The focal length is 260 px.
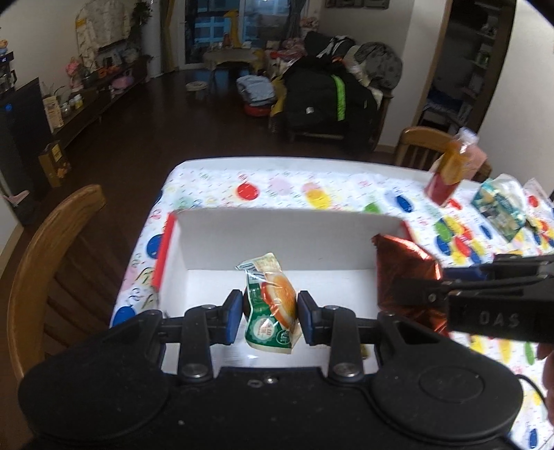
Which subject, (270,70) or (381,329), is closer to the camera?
(381,329)

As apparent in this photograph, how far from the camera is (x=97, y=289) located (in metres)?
0.484

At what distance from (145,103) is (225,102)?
103.9 centimetres

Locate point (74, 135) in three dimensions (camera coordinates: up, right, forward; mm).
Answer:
(940, -1853, 1755)

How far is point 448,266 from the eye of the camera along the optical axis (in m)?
0.381

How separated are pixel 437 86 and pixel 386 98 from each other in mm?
2419

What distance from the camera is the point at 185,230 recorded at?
11.16 inches

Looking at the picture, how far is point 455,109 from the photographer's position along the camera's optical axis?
8.390 feet

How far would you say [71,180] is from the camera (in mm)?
1554

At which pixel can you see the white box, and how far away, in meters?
(284, 239), 0.308 meters

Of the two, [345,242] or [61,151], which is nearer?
[345,242]

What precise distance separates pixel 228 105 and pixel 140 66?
191.5cm

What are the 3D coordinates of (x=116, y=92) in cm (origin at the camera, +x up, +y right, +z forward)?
(181.1, -196.6, 244.8)

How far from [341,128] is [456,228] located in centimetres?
159.8

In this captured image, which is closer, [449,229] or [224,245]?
[224,245]

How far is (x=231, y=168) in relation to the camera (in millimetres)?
504

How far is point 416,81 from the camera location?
5.328 feet

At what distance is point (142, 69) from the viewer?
2.976 m
